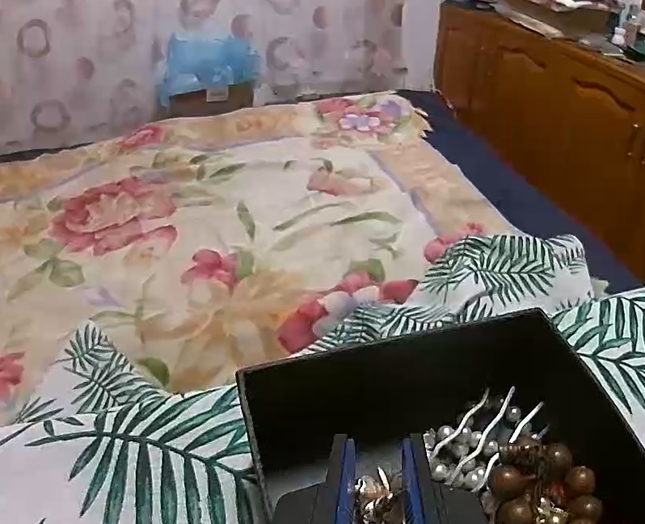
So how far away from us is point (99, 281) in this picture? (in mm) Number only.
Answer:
740
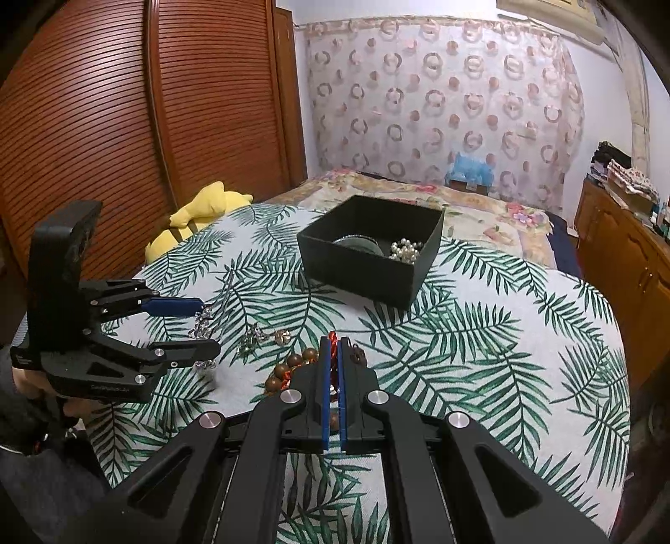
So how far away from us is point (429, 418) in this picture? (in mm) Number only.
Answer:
71
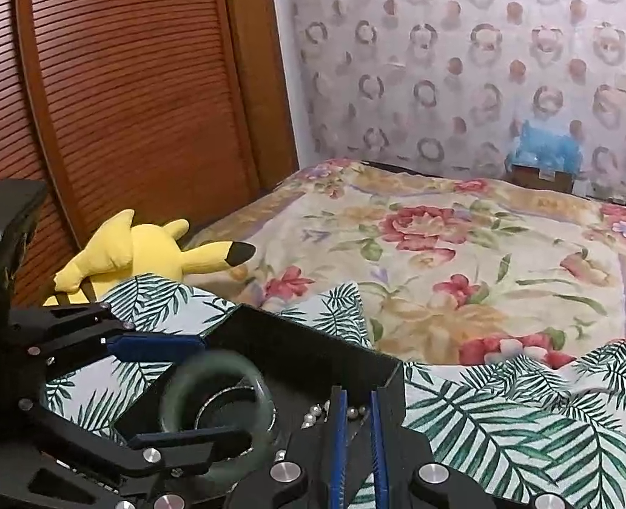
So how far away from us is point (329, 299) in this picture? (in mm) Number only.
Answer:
717
